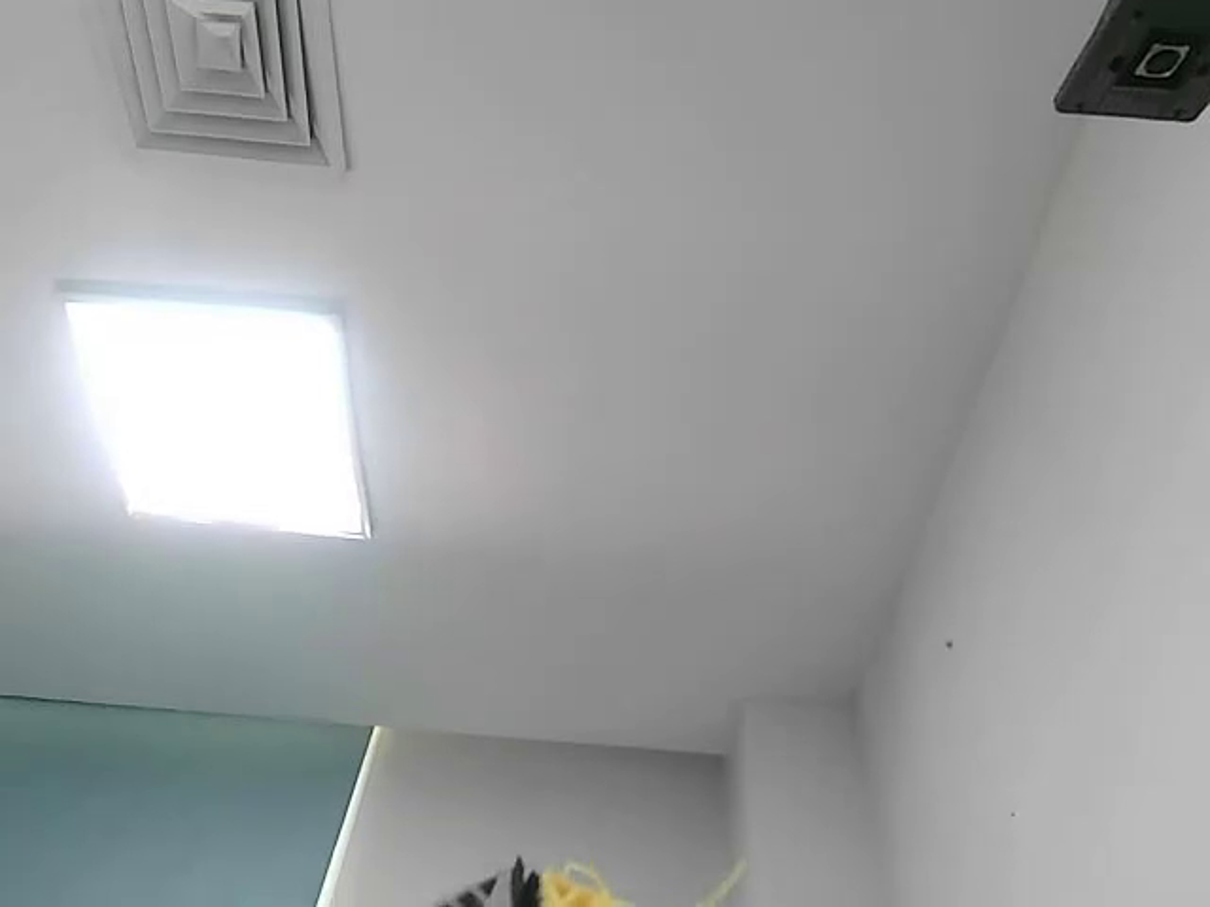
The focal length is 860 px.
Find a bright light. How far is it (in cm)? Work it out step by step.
Pixel: (220, 401)
Opposite edges: (94, 412), (351, 423)
Size in the image = √((351 − 94)² + (423 − 412)²) = 257 px
True size ≈ 34.3 cm
Depth = focal length × true size ÷ size in the image = 860 × 34.3 ÷ 257 = 114.8 cm
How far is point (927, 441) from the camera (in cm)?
104.4
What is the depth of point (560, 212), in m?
0.919
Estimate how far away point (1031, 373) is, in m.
0.884
